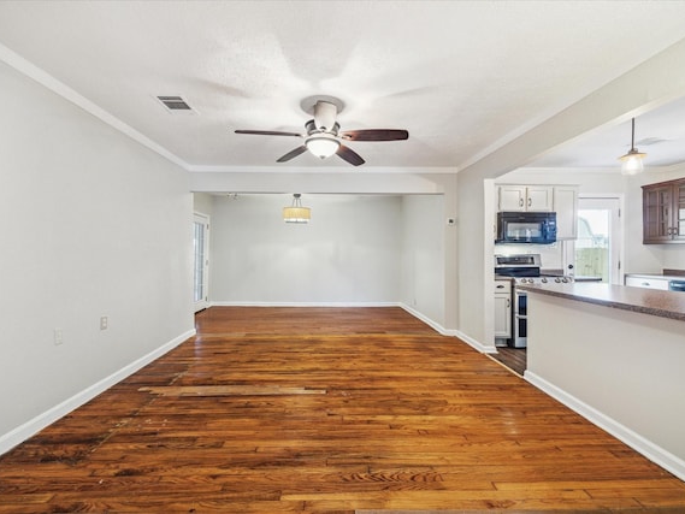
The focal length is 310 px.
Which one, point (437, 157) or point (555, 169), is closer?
point (437, 157)

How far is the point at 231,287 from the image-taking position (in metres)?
7.25

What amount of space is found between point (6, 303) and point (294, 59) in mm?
2367

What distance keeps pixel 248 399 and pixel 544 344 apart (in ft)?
8.94

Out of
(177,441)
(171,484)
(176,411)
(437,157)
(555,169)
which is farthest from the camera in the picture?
(555,169)

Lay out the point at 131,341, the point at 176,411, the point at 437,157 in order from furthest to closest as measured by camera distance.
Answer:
the point at 437,157, the point at 131,341, the point at 176,411

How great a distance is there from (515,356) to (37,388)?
15.1 feet

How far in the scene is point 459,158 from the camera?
4122 mm

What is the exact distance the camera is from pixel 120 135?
293cm

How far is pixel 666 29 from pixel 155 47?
113 inches

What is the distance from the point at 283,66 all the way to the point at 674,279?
17.7 feet

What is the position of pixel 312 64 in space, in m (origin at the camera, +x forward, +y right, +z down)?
(2.00, -0.20, -1.24)

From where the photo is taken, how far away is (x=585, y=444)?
2.10 meters

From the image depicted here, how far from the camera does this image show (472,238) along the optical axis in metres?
4.20

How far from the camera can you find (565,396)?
2.64 m

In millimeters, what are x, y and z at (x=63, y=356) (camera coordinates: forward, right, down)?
(2297, -2135, 762)

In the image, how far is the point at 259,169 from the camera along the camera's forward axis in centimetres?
441

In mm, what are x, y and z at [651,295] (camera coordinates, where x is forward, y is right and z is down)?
(2371, 2272, 284)

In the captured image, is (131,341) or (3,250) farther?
(131,341)

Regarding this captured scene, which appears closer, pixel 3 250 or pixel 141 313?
pixel 3 250

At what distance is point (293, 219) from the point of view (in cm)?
596

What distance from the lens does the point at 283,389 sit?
2853 millimetres

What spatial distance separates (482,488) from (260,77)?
2.87 metres
